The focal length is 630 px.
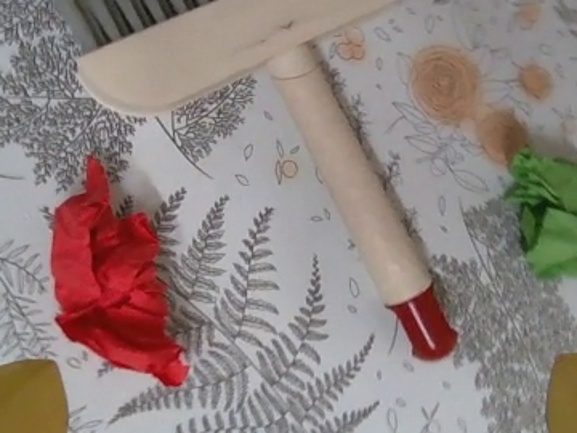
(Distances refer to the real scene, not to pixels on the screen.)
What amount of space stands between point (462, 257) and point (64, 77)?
19.4cm

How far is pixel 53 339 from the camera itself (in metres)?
0.236

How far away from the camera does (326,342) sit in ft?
0.892

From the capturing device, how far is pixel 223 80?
243 mm

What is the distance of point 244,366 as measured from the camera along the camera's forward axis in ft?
0.852

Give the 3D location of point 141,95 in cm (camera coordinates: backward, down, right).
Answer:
(-23.1, -4.5, -5.5)

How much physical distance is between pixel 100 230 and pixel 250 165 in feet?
0.235

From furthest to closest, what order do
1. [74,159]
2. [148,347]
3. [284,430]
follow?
[284,430] > [74,159] > [148,347]

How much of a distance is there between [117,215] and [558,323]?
219mm

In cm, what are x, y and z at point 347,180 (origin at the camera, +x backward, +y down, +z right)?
(-26.5, -1.6, 2.5)

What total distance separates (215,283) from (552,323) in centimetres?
17.1

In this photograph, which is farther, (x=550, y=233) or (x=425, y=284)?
(x=550, y=233)

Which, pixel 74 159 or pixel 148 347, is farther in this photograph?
pixel 74 159

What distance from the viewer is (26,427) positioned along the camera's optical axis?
3.33 inches

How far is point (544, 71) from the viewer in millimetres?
323

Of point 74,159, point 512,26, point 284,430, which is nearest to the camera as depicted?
point 74,159

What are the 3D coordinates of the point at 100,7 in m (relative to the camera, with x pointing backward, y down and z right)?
(-0.232, -0.080, -0.072)

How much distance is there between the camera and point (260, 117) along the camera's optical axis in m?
0.269

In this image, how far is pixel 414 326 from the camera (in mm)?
267

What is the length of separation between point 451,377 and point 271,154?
0.429 feet

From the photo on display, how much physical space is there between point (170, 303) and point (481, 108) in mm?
177

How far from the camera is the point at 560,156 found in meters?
0.322

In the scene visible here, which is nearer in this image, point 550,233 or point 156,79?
point 156,79
